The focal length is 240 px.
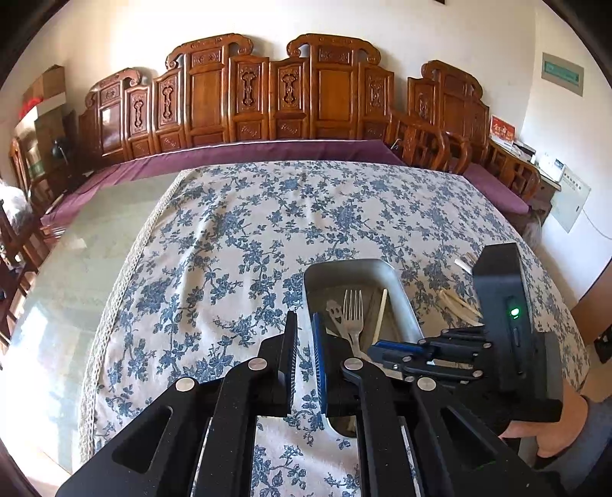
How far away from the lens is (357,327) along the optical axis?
283 mm

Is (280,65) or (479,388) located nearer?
(479,388)

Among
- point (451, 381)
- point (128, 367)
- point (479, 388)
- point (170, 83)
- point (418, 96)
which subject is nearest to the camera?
point (479, 388)

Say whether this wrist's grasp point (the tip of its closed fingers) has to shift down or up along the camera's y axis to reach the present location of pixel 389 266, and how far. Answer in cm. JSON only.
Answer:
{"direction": "up", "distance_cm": 2.7}

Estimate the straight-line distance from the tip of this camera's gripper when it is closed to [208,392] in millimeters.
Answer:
71

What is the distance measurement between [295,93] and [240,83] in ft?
1.022

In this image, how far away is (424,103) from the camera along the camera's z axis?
42.44 inches

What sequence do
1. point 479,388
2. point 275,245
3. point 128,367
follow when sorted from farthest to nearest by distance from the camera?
point 275,245 > point 128,367 > point 479,388

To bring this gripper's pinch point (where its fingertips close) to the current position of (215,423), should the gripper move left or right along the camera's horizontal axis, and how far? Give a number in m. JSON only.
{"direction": "left", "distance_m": 0.025}

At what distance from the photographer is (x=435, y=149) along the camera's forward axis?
806 millimetres

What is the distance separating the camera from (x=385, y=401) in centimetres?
6.0

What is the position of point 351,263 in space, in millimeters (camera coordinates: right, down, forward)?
(61, 5, 310)

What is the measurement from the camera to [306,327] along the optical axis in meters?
0.296

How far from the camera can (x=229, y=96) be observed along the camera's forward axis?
1.009 m

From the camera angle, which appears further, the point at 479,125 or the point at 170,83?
the point at 479,125

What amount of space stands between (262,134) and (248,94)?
25.6 centimetres

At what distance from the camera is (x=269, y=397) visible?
2.75 inches

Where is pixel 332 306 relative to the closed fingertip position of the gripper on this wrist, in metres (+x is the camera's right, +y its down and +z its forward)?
(0.035, 0.025, 0.173)

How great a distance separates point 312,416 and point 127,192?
29.40 inches

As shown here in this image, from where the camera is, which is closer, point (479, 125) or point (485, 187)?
point (485, 187)

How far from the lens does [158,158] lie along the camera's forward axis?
1038mm

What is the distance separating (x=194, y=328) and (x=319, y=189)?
1.340ft

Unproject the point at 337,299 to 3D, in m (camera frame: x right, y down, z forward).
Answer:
(0.044, 0.054, 0.321)

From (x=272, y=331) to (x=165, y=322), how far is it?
0.154 meters

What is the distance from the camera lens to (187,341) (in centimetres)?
26.7

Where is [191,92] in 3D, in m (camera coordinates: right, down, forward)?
(-0.646, -0.947, 0.957)

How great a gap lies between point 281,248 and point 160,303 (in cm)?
21.9
